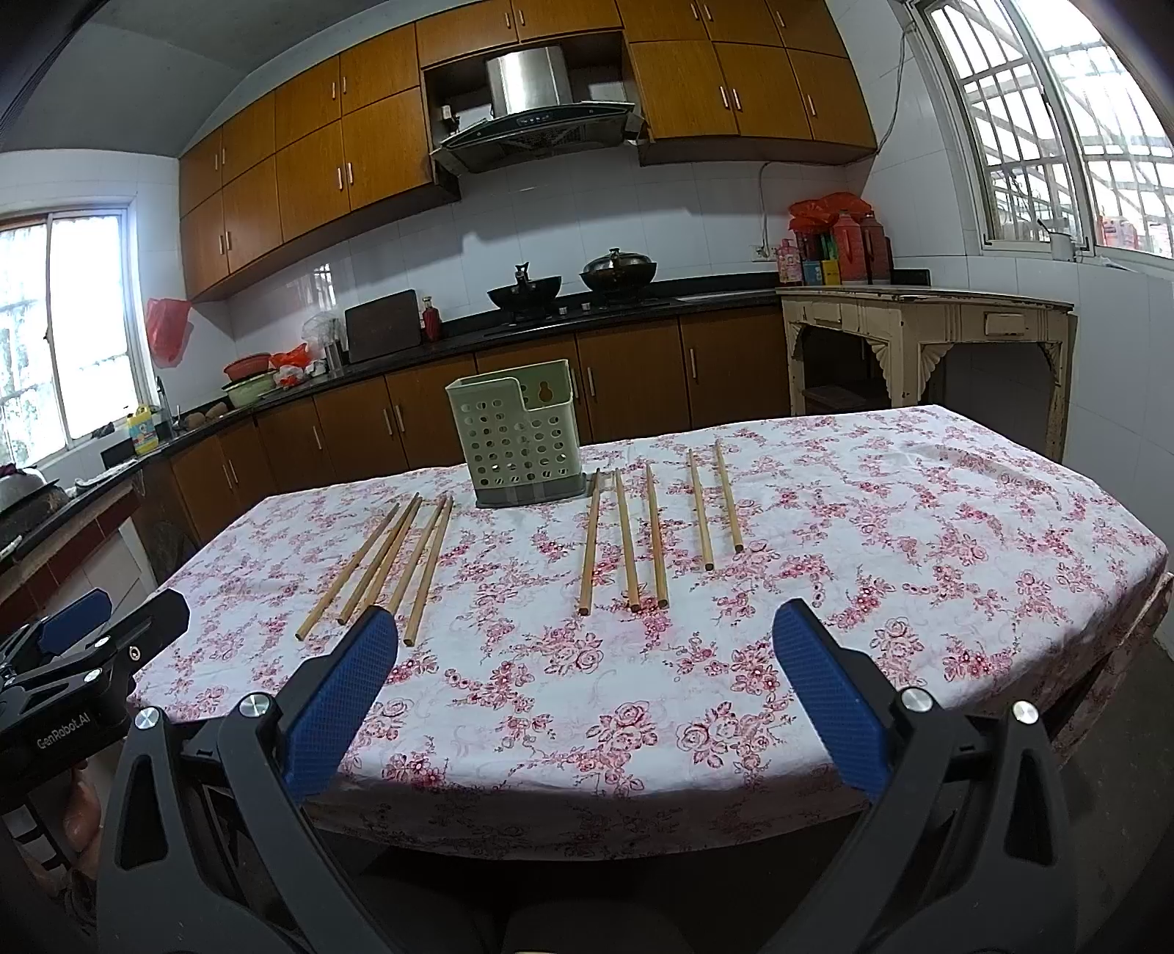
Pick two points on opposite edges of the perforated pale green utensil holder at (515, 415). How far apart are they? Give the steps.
True span ≈ 12.9 cm
Edges: (462, 446), (576, 426)
Span in the image = √((576 - 462)² + (446 - 426)²) = 116 px
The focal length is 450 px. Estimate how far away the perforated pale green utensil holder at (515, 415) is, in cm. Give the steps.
Distance = focal length · true span / span in the image = 450 · 12.9 / 116 = 50.0 cm
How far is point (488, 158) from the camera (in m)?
1.666
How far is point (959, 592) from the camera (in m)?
0.243
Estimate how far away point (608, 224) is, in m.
1.939
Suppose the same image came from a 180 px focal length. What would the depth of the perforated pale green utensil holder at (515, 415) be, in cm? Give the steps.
Distance = focal length · true span / span in the image = 180 · 12.9 / 116 = 20.0 cm
